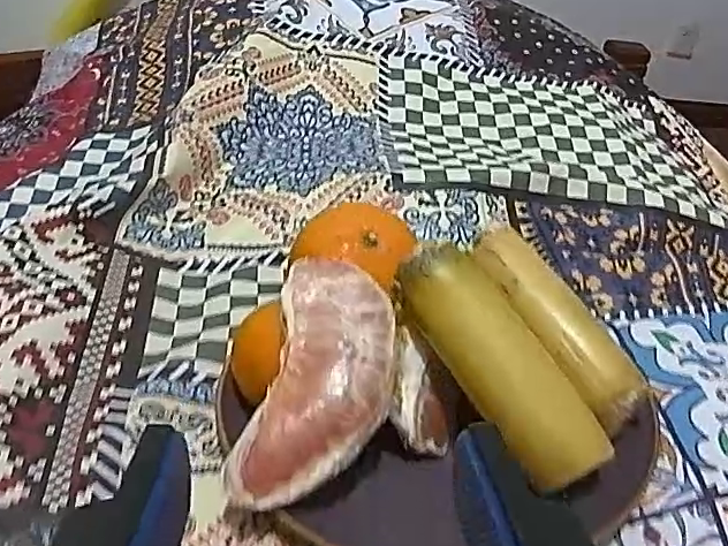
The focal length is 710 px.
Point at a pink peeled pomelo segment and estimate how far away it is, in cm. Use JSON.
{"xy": [326, 402], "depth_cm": 25.2}
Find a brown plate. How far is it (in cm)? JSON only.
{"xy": [384, 516], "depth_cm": 26.2}
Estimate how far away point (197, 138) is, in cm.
46.3
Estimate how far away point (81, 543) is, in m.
0.085
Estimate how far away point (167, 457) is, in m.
0.108
